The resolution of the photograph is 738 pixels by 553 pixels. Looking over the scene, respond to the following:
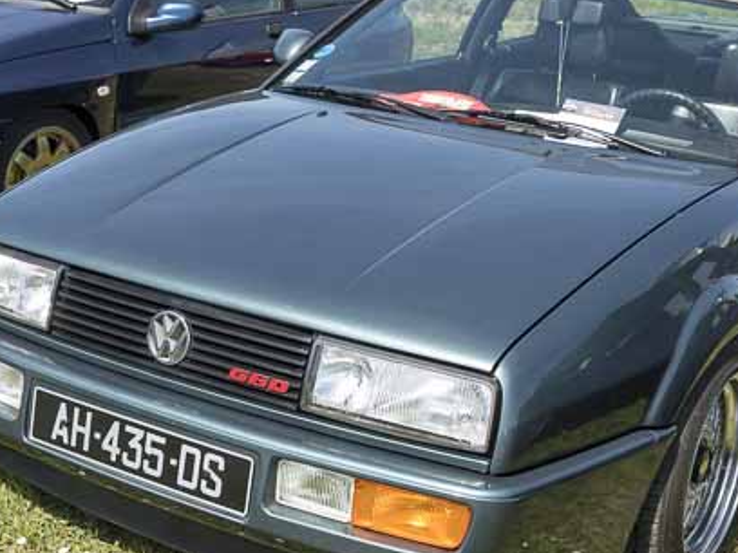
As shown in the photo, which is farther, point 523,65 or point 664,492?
point 523,65

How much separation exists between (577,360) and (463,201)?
0.63 meters

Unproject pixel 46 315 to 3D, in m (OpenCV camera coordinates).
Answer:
(-0.72, 0.09, 2.91)

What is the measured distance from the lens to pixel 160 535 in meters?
2.86

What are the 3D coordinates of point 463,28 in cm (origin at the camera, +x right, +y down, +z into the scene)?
(30, -79, 423)

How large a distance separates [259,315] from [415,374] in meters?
0.35

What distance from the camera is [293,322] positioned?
261cm

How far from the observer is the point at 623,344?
2.67 meters

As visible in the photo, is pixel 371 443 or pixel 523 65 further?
pixel 523 65

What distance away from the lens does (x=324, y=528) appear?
255cm

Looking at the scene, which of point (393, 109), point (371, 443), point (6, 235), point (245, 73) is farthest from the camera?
point (245, 73)

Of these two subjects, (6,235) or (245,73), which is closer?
(6,235)

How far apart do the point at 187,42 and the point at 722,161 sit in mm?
3145

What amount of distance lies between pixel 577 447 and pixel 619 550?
0.34m

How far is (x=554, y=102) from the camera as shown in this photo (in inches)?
147

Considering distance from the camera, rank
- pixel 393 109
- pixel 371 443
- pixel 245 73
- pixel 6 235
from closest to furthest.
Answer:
pixel 371 443, pixel 6 235, pixel 393 109, pixel 245 73

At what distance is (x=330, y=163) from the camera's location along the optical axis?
3.30 m

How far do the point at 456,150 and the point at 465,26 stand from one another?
0.94 metres

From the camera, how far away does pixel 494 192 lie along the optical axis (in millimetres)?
3132

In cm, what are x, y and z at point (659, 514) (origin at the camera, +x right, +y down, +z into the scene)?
(63, 52, 291)

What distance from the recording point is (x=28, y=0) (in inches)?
227

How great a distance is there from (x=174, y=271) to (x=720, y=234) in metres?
1.27

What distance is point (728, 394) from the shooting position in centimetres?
322
